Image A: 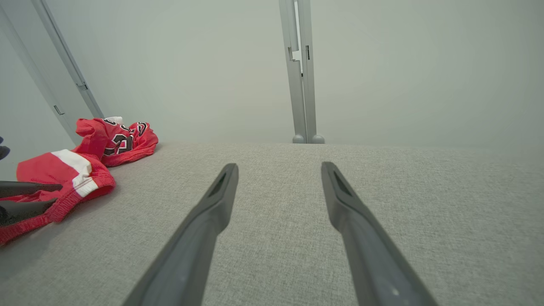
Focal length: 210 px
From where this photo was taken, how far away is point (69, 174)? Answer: About 10.0 inches
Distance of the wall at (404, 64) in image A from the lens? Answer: About 19.5 inches
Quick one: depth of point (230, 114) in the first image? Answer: About 29.4 inches
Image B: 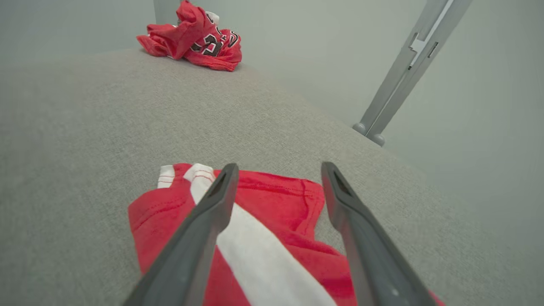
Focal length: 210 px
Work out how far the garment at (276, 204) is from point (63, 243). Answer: About 6.6 inches
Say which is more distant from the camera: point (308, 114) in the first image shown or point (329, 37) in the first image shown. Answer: Point (308, 114) in the first image shown
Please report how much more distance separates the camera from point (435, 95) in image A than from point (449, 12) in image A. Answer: About 3.3 inches
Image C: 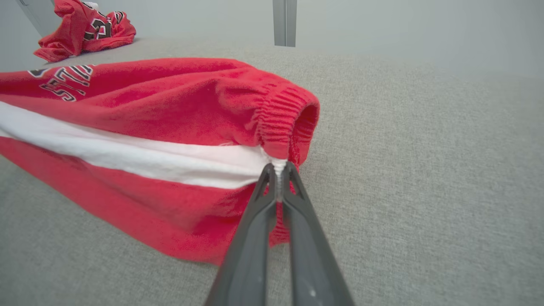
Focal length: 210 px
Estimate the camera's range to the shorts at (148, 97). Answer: About 5.5 inches
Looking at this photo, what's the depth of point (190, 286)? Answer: About 5.3 inches
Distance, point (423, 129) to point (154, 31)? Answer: About 38.4 inches
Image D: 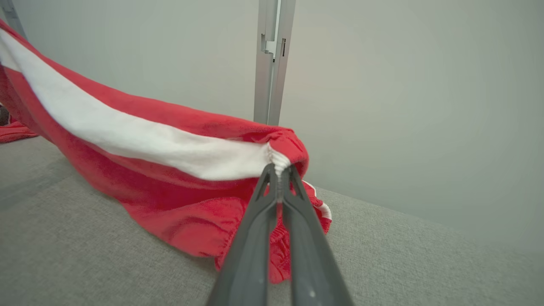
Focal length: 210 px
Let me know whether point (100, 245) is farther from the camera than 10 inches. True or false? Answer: False
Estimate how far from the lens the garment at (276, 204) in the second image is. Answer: About 7.6 inches
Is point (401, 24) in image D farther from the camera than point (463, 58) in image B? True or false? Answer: False
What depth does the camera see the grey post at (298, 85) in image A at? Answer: About 24.2 inches
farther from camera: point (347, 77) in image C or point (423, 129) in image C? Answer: Point (347, 77) in image C
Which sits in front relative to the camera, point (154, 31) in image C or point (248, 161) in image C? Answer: Point (248, 161) in image C
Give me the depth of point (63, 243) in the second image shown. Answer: About 5.9 inches
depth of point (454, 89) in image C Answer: About 10.2 inches
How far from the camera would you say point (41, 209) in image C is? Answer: About 7.0 inches
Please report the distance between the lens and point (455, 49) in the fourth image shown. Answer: About 14.1 inches
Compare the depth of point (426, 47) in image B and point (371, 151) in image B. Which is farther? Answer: Point (426, 47) in image B
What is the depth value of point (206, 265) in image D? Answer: About 6.8 inches
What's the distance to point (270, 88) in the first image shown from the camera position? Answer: About 25.4 inches
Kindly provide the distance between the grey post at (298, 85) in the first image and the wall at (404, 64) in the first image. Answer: About 10.6 inches
